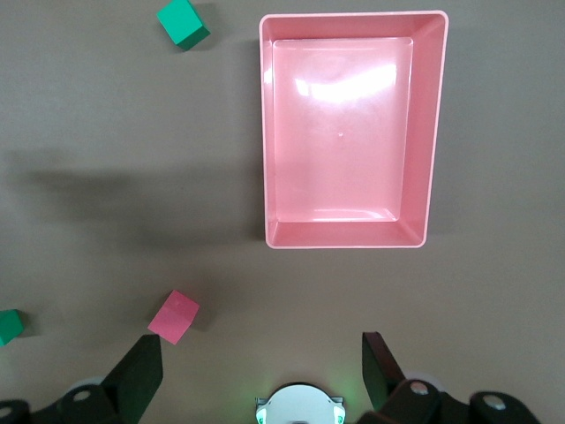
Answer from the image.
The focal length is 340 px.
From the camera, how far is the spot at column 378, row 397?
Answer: ~12.3 centimetres
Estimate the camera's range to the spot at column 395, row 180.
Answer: ~58.6 centimetres
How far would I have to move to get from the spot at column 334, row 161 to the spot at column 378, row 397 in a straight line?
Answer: ~48.5 centimetres
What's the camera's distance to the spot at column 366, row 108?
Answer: ~55.3 centimetres
